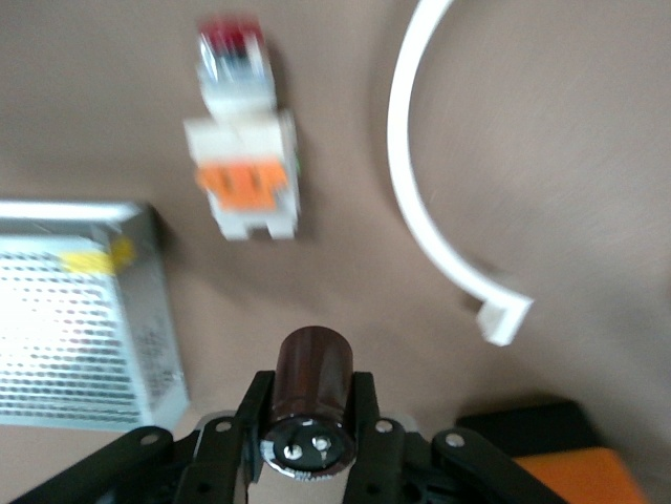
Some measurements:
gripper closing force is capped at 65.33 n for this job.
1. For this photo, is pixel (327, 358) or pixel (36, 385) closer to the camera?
pixel (327, 358)
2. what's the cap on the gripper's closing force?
it's capped at 65.33 n.
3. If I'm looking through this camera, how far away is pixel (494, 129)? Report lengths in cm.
16.8 cm
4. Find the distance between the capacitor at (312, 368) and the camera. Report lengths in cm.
13.6 cm
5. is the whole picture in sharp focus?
no, a lot of it looks blurry, especially toward the top left.
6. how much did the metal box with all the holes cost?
i can't tell its price from a photo.
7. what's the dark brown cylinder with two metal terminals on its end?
it looks like a large electrolytic capacitor.
